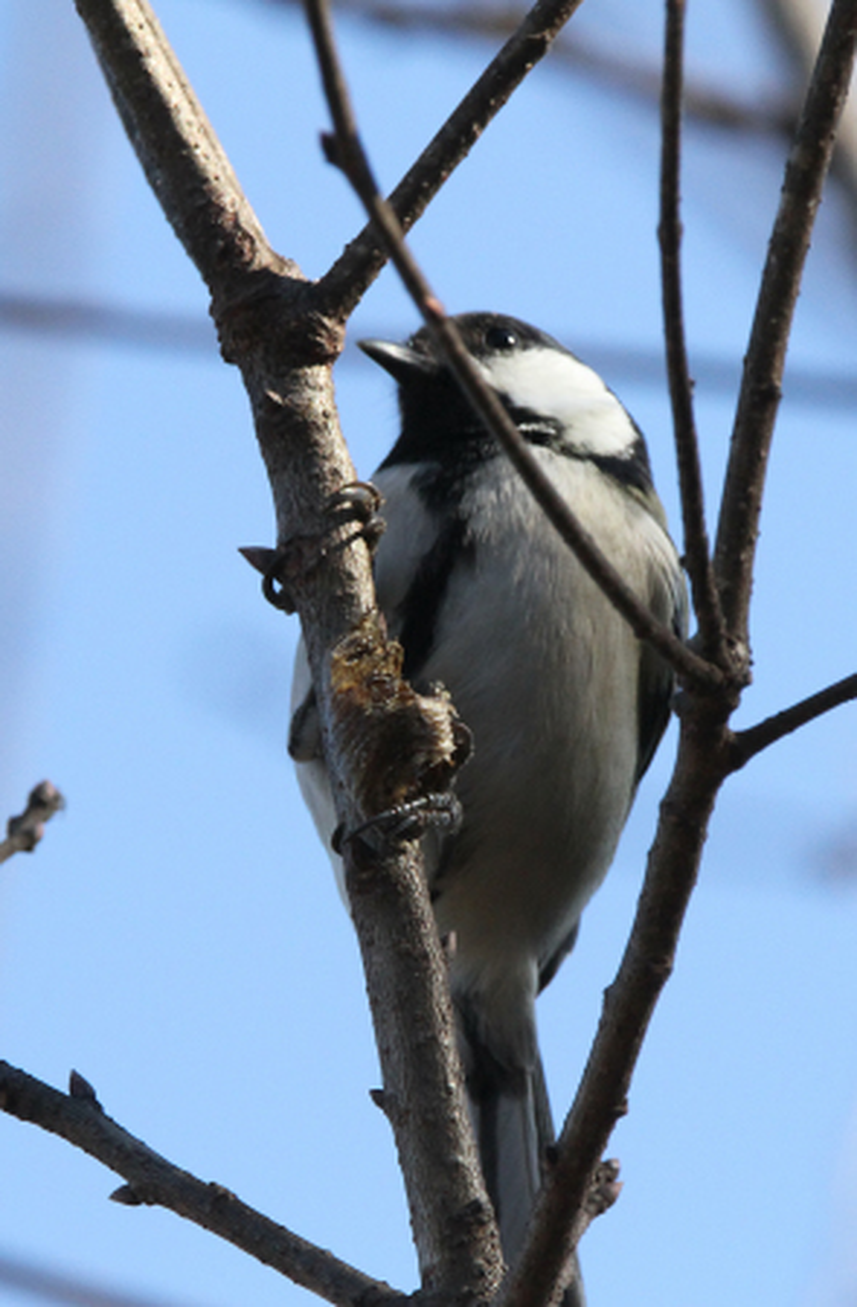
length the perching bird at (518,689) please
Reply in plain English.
It's 13.0 centimeters long.
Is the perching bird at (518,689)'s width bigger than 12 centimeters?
Nope.
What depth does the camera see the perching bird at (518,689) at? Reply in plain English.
Its depth is about 30.5 centimeters.
